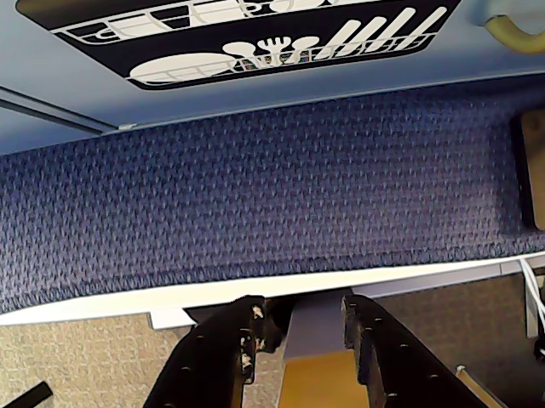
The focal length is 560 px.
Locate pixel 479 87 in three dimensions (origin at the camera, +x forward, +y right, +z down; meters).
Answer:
(0.300, 0.102, -0.062)

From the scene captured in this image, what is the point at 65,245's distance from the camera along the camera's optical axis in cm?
30.7

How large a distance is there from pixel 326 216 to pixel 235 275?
6.0 cm

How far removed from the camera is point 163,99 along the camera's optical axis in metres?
0.260

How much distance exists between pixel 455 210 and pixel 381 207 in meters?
0.042

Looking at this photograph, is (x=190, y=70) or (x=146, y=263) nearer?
(x=190, y=70)

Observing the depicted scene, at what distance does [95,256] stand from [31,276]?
0.041 meters

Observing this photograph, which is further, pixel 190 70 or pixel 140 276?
pixel 140 276

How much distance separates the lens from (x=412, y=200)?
306mm

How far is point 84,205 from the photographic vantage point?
0.304 m

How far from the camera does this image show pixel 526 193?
11.94 inches

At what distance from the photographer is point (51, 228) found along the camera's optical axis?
30.6cm

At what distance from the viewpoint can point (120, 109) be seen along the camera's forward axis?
0.868 ft

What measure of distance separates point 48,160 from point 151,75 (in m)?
0.115

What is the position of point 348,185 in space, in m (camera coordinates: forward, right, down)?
(0.304, 0.030, -0.008)

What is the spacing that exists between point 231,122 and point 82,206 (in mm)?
95

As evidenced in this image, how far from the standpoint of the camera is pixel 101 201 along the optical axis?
0.304 metres

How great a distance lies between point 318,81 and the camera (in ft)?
0.883

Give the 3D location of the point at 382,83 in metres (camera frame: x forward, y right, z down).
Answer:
(0.288, 0.047, -0.061)

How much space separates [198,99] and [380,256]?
0.426ft
